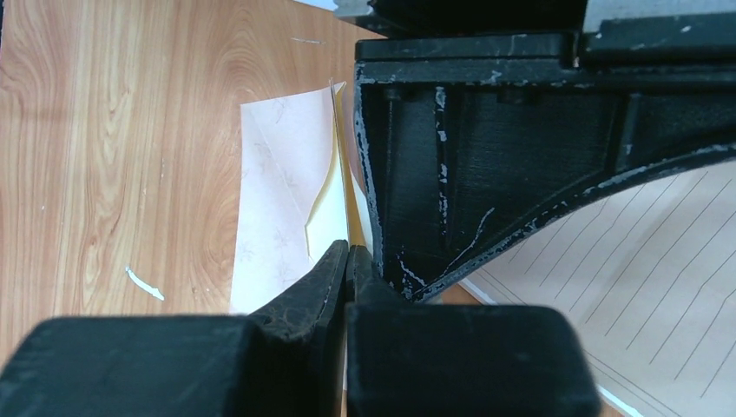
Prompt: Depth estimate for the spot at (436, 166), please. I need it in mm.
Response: about 104 mm

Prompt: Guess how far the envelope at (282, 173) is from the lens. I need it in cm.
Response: about 25 cm

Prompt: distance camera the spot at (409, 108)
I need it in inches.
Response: about 4 in

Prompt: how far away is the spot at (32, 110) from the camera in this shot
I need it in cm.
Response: about 25 cm

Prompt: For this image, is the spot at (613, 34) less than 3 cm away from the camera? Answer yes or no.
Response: no

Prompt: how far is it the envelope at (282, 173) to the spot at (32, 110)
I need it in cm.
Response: about 18 cm

